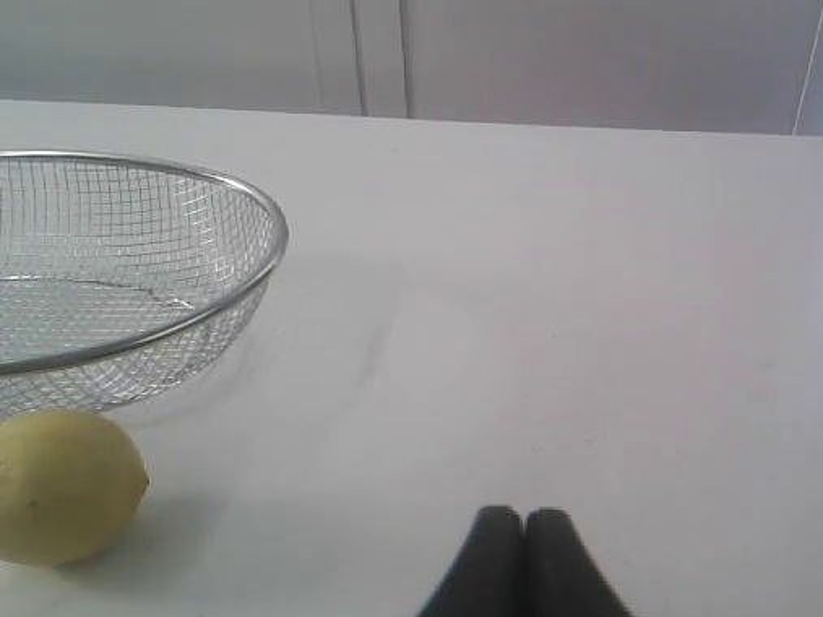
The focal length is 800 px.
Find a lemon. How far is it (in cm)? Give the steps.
Position in the image: (73, 479)
Endpoints: (73, 411), (73, 559)
Span in the image = 559 - 411 = 148 px
Physical span: about 5.4 cm
Depth = focal length * physical span / span in the image = 800 * 5.4 / 148 = 29.2 cm
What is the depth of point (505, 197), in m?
0.595
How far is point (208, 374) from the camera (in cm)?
41.2
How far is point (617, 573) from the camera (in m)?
0.316
